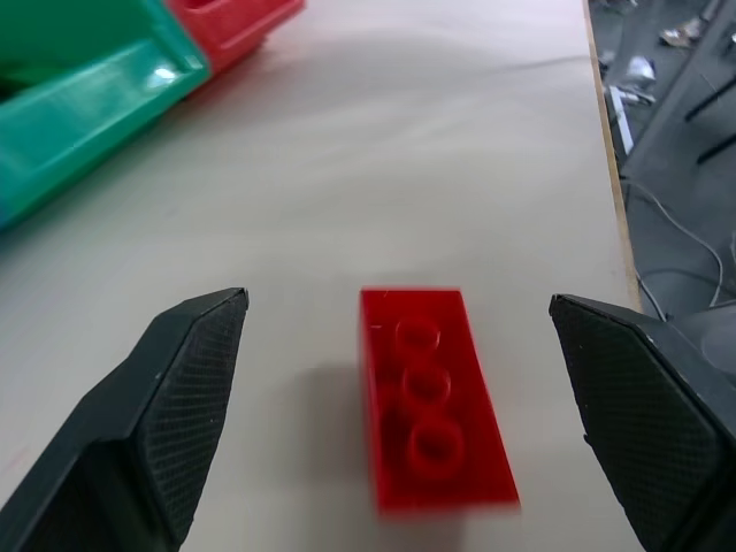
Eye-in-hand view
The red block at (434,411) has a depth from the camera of 10.4 cm.
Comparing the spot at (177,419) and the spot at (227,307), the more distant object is the spot at (227,307).
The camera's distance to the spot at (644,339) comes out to 7.1 cm.
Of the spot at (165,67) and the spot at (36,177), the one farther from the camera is the spot at (165,67).
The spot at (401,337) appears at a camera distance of 12.0 cm.
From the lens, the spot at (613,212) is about 20.8 cm away.
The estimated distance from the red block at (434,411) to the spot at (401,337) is 2.2 cm.
